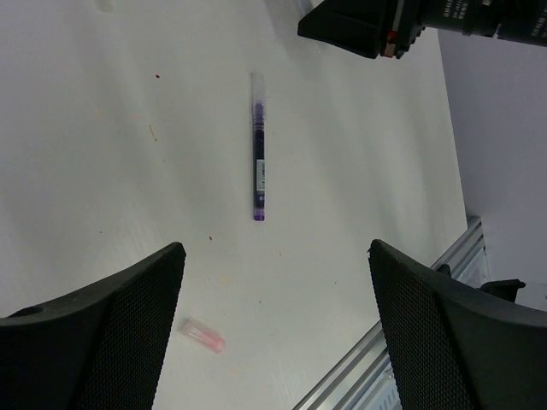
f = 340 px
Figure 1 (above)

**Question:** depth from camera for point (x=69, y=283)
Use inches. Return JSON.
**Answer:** {"estimate_in": 8.6}

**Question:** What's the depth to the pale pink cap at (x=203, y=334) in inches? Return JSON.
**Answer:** {"estimate_in": 11.1}

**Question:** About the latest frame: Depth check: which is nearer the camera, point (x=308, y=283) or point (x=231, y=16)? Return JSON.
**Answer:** {"estimate": "point (x=231, y=16)"}

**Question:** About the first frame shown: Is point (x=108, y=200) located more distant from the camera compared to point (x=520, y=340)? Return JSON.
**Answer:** {"estimate": true}

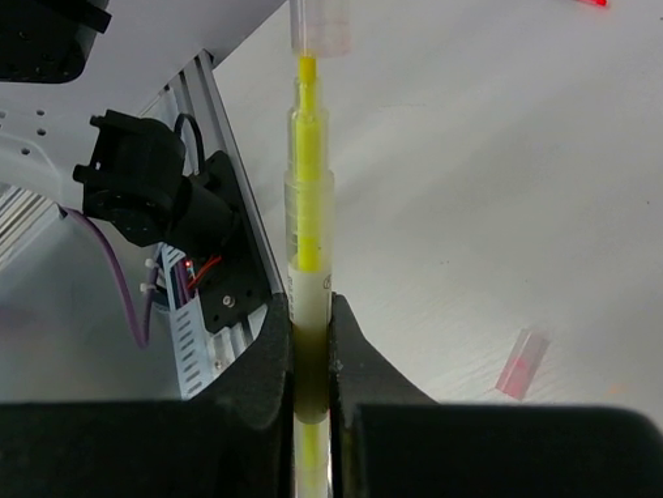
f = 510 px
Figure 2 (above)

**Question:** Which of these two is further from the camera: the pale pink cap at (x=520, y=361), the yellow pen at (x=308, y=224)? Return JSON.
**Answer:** {"estimate": "pale pink cap"}

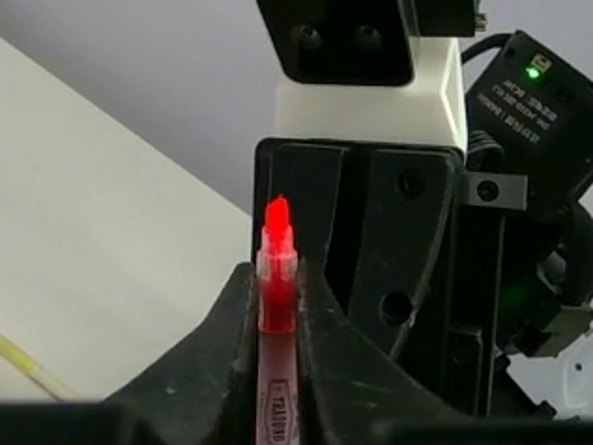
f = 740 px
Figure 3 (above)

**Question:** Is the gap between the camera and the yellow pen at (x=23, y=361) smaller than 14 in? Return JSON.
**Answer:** {"estimate": false}

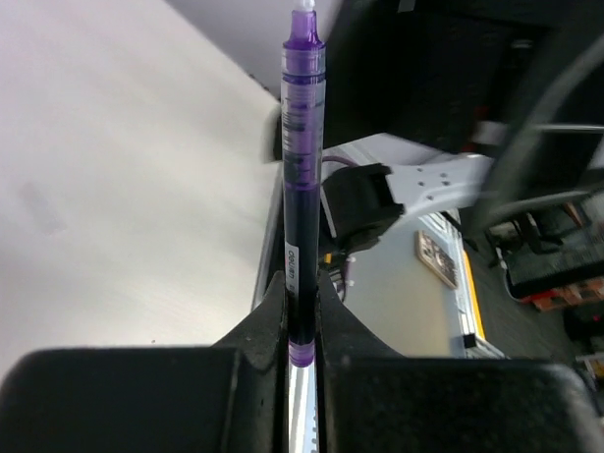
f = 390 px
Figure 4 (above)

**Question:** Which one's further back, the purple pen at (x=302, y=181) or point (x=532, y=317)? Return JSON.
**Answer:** {"estimate": "point (x=532, y=317)"}

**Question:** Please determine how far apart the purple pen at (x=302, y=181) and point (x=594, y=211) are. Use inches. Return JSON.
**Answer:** {"estimate_in": 172.2}

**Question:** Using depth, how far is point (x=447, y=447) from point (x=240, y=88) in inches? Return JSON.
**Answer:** {"estimate_in": 22.8}

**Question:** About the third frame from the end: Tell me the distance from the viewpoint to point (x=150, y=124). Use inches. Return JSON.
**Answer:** {"estimate_in": 15.7}

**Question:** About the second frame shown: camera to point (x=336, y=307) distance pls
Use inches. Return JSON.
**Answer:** {"estimate_in": 5.2}

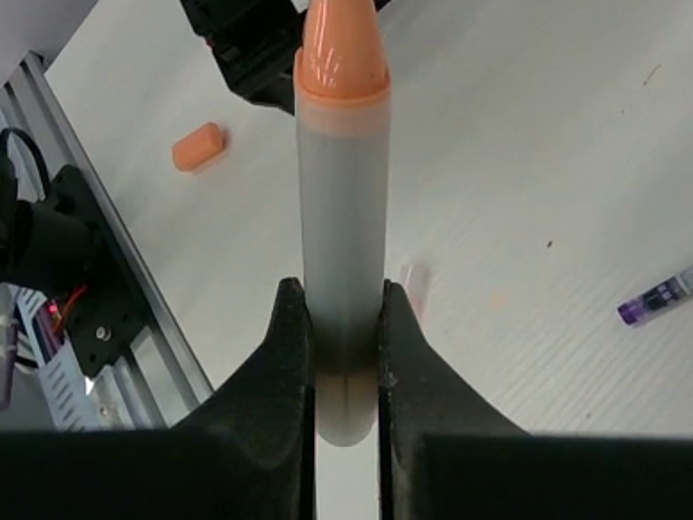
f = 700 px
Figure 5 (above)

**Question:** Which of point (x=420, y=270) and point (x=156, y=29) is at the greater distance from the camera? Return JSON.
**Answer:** {"estimate": "point (x=156, y=29)"}

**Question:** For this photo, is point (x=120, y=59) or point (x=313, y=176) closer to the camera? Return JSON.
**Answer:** {"estimate": "point (x=313, y=176)"}

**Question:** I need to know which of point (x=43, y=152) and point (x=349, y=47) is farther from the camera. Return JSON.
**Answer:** {"estimate": "point (x=43, y=152)"}

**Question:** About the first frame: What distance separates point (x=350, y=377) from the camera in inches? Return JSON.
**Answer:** {"estimate_in": 16.3}

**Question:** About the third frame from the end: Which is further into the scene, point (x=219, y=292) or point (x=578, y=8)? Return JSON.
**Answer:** {"estimate": "point (x=578, y=8)"}

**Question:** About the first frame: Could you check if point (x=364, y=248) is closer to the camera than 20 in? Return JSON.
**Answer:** {"estimate": true}

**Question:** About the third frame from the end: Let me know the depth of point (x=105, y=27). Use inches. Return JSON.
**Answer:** {"estimate_in": 36.2}

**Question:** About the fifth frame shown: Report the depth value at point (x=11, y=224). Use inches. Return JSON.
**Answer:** {"estimate_in": 18.9}

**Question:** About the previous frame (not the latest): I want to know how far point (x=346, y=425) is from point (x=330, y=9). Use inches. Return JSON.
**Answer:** {"estimate_in": 25.0}

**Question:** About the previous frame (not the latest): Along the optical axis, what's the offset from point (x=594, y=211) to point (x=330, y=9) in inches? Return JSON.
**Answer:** {"estimate_in": -116.1}

